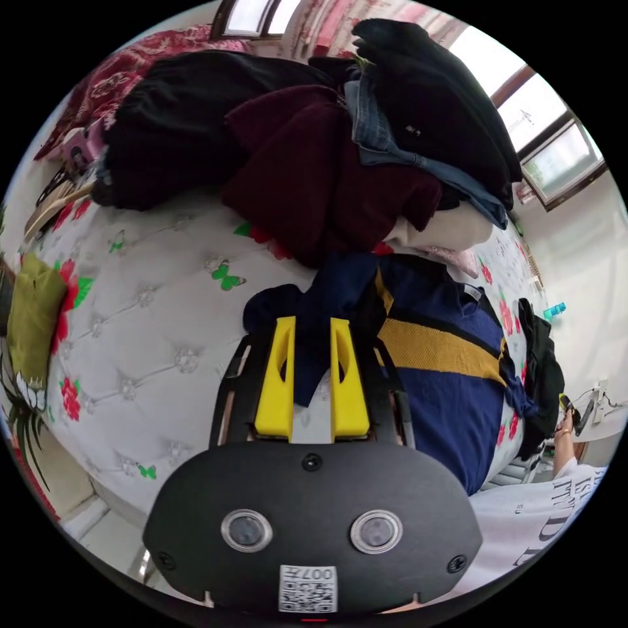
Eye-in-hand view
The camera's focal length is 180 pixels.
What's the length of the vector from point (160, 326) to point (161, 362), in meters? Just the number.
0.061
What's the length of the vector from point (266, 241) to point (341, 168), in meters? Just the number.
0.200
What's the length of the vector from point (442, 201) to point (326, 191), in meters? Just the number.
0.255
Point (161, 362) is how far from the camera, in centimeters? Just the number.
24.2
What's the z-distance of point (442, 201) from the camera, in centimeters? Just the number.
29.5
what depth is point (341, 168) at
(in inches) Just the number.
10.6
